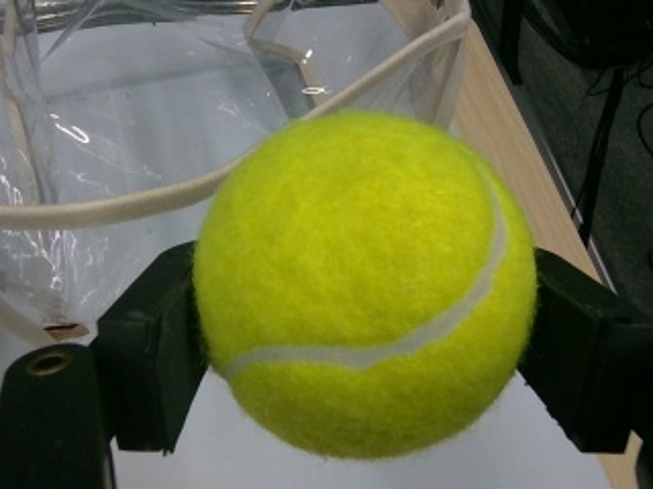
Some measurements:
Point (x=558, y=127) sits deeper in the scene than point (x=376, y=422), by 49.1 in.
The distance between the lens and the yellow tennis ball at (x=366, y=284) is 2.5 in.
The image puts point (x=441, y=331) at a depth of 2.6 in.
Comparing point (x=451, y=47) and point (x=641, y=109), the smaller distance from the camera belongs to point (x=451, y=47).
